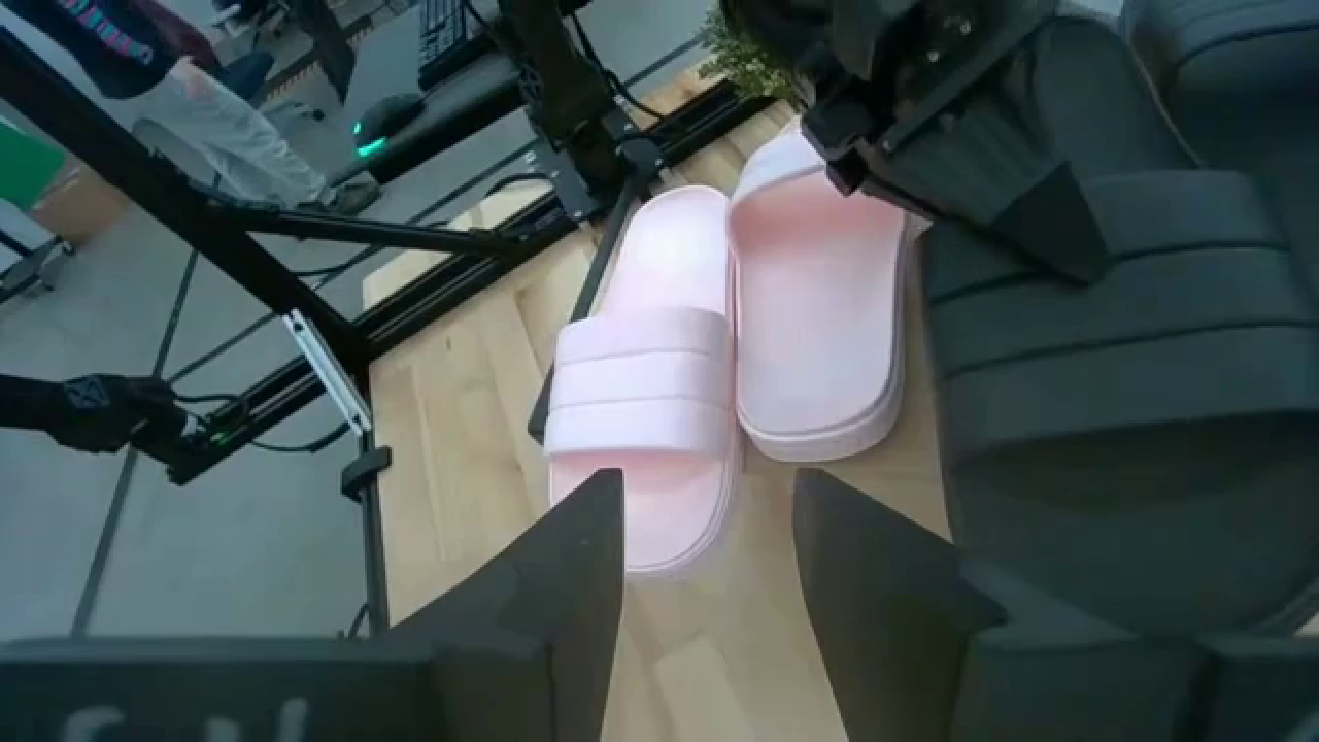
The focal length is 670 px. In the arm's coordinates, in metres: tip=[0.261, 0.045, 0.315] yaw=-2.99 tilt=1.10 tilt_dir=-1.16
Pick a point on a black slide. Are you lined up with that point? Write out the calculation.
Black slide: pixel (1115, 392)
Going straight down, the gripper lands: below the picture
Offset right in the picture ≈ 0.089 m
Offset up in the picture ≈ 0.070 m
Picture right, in the arm's axes = (cos(yaw), sin(yaw)) = (cos(-2.99), sin(-2.99)) = (-0.989, -0.151)
Picture up, in the arm's axes = (-sin(yaw), cos(yaw)) = (0.151, -0.989)
Move = offset right * picture right + offset up * picture up = 0.089 * (-0.989, -0.151) + 0.070 * (0.151, -0.989) = (-0.077, -0.083) m
New position = tip + move = (0.261, 0.045) + (-0.077, -0.083) = (0.184, -0.038) m
Length of the move = sqrt((-0.077)^2 + (-0.083)^2) = 0.113 m
Lined up (within 0.02 m)? 0.113 >= 0.02, so no
